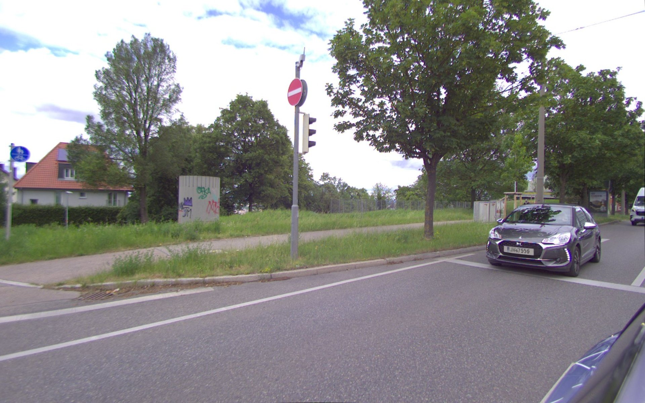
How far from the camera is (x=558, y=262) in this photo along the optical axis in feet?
21.7

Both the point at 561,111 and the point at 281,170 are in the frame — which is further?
the point at 281,170

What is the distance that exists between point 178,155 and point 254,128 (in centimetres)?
1078

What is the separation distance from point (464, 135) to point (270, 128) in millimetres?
27693

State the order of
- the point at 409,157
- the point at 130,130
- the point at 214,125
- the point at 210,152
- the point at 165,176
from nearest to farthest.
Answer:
the point at 409,157
the point at 130,130
the point at 210,152
the point at 214,125
the point at 165,176

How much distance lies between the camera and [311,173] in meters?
61.7

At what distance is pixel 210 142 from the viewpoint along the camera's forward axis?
33577 mm

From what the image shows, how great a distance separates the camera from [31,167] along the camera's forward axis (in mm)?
42600

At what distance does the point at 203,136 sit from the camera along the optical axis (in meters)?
34.0

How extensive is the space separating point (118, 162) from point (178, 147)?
24.3 feet

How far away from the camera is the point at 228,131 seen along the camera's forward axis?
33927 mm

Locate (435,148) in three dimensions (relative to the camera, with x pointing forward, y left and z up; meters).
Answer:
(9.91, -3.48, 1.39)

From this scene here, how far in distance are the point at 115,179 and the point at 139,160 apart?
3.35 meters

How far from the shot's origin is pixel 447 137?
9894mm

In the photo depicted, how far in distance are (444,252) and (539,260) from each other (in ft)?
8.45

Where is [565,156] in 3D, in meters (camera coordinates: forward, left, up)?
(20.20, -14.98, 2.40)

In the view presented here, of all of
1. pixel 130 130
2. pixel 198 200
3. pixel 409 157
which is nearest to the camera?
pixel 409 157

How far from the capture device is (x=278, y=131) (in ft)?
113

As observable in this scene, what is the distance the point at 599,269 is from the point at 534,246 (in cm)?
200

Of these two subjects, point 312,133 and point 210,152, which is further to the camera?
point 210,152

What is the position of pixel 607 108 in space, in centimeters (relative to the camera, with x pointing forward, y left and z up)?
(1965, -1703, 502)

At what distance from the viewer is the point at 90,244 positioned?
8.90m

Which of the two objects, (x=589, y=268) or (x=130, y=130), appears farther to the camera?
(x=130, y=130)
